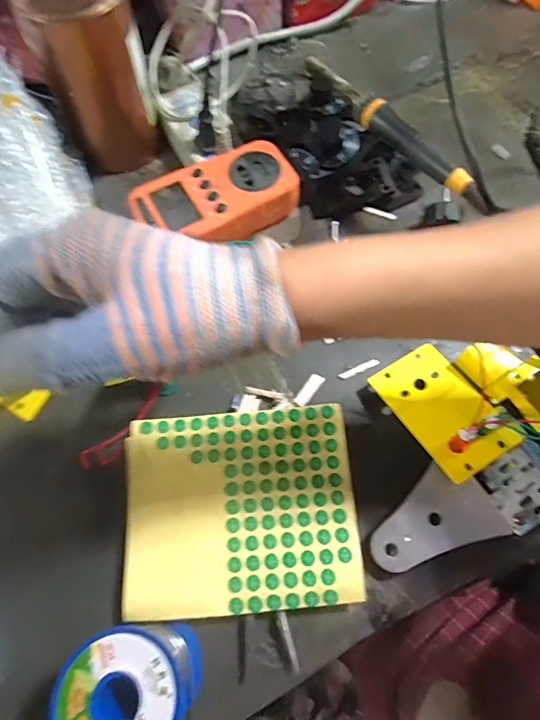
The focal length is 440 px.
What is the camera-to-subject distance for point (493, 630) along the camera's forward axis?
0.395 meters

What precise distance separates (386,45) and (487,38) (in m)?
0.130

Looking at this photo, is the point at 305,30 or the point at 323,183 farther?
the point at 305,30

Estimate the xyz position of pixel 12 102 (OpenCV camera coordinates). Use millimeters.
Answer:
(-174, -175, 298)

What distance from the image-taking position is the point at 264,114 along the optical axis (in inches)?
16.38

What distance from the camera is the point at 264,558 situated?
0.291m

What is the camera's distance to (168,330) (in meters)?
0.154

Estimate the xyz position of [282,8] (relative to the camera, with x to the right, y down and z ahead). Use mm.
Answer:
(15, -402, 502)

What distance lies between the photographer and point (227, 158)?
0.360 meters

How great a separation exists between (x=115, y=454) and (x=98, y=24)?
327 millimetres

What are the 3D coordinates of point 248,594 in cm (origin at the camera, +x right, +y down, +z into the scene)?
(-1.4, 15.2, 28.4)

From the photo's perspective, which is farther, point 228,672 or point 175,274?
point 228,672

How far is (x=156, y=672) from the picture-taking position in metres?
0.230

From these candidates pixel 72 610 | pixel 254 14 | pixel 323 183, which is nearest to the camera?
pixel 72 610

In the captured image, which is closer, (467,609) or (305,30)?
(467,609)

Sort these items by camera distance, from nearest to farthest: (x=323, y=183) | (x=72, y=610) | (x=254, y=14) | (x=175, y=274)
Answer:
(x=175, y=274), (x=72, y=610), (x=323, y=183), (x=254, y=14)

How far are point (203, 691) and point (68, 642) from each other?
9.5cm

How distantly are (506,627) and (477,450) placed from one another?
0.200 metres

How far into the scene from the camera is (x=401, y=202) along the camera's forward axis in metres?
0.419

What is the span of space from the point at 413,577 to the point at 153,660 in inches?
6.83

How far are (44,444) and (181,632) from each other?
0.163 m

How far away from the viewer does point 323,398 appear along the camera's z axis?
34.7 cm

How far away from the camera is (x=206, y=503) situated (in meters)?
0.303
